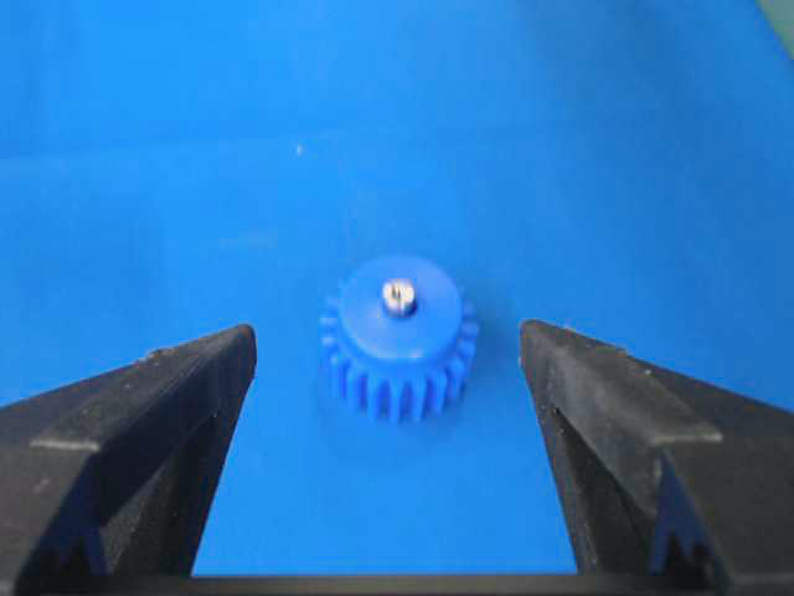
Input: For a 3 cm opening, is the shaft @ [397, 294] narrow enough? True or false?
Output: true
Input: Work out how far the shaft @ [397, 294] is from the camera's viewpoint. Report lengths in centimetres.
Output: That's 30.9 cm.
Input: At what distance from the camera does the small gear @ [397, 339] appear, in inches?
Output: I'd estimate 12.0 in.
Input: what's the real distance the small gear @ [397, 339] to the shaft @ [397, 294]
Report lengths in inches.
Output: About 0.7 in, straight-line.
